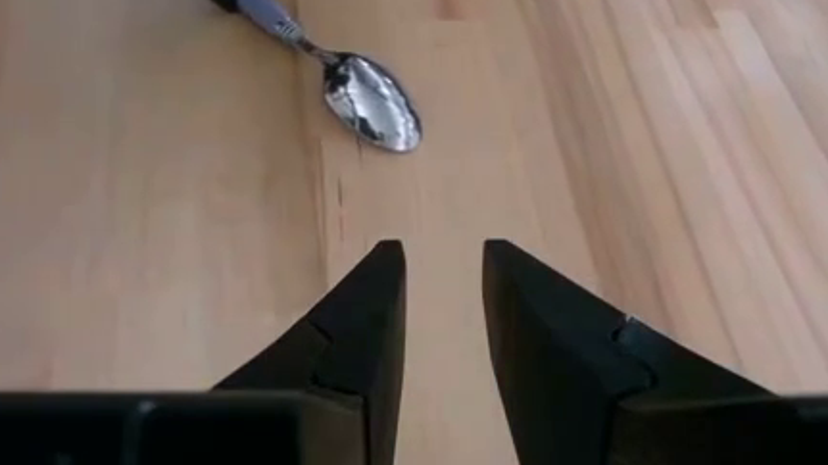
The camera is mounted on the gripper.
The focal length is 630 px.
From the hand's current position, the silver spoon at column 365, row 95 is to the left.
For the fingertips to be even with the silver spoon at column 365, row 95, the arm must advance 6.5 inches.
